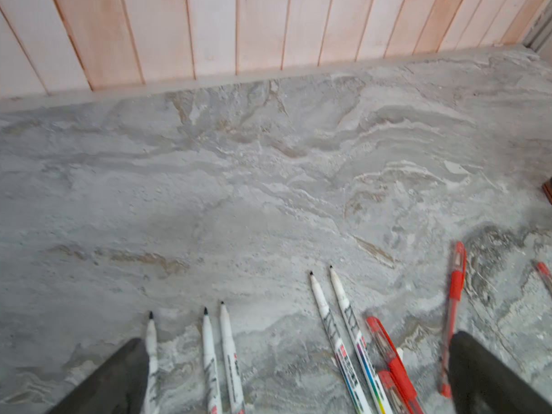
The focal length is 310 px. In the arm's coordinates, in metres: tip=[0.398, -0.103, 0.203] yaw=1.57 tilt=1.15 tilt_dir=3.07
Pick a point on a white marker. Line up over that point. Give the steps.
White marker: pixel (235, 384)
Where the gripper would land: (263, 401)
Error right in the picture ~ -0.023 m
Error up in the picture ~ 0.009 m
Picture right, in the arm's axes = (cos(yaw), sin(yaw)) = (cos(1.57), sin(1.57)) = (0.001, 1.000)
Picture up, in the arm's axes = (-sin(yaw), cos(yaw)) = (-1.000, 0.001)
Move = error right * picture right + error up * picture up = -0.023 * (0.001, 1.000) + 0.009 * (-1.000, 0.001) = (-0.009, -0.023) m
Target = tip + move = (0.398, -0.103) + (-0.009, -0.023) = (0.389, -0.126) m
Length of the move = sqrt((-0.009)**2 + (-0.023)**2) = 0.025 m
Lined up to begin with (within 0.02 m)? 0.025 >= 0.02, so no
